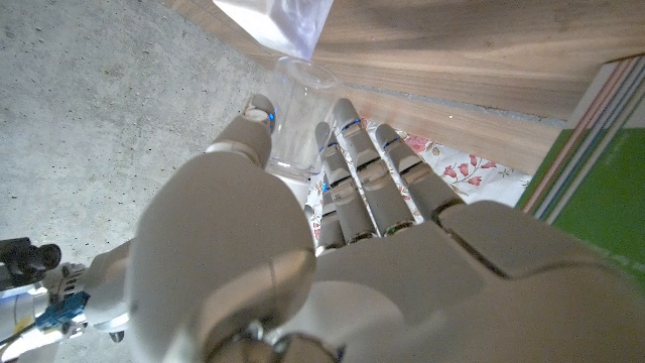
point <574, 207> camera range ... 0.108 metres
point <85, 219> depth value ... 0.617 metres
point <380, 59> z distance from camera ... 0.251 metres
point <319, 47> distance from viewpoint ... 0.304 metres
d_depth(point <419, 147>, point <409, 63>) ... 0.342 metres
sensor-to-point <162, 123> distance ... 0.624 metres
